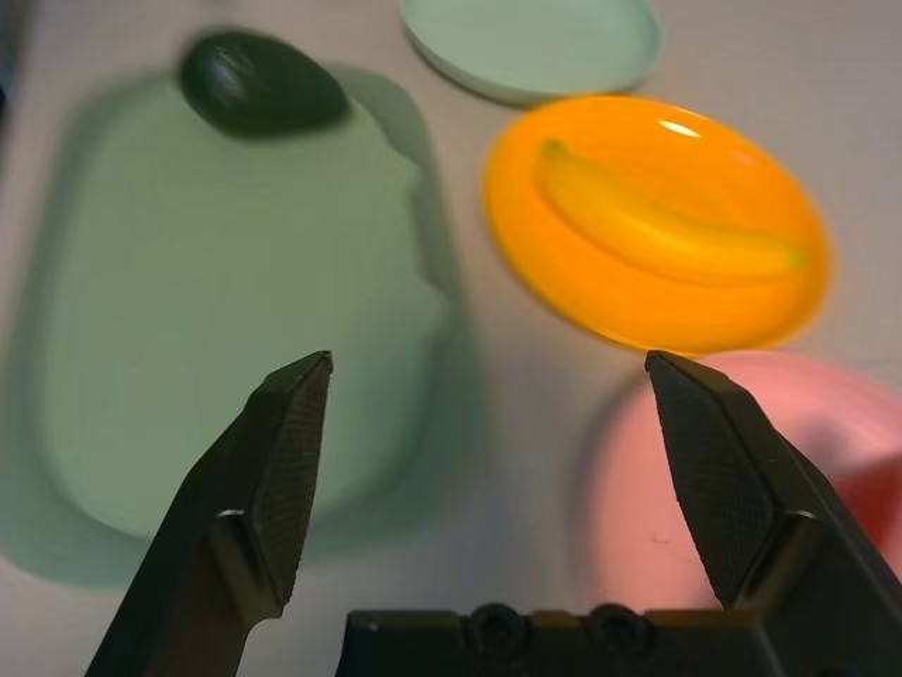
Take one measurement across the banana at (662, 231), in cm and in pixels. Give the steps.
Physical span ≈ 13.6 cm
Edges: (539, 177), (769, 278)
Apparent span = √((769 - 539)² + (278 - 177)²) = 251 px
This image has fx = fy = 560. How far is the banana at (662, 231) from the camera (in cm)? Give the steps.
Depth = focal length · physical span / apparent span = 560 · 13.6 / 251 = 30.3 cm
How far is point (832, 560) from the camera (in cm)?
7.2
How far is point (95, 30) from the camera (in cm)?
37.8
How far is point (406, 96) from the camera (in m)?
0.375
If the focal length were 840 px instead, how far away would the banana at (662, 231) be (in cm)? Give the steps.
Depth = focal length · physical span / apparent span = 840 · 13.6 / 251 = 45.5 cm
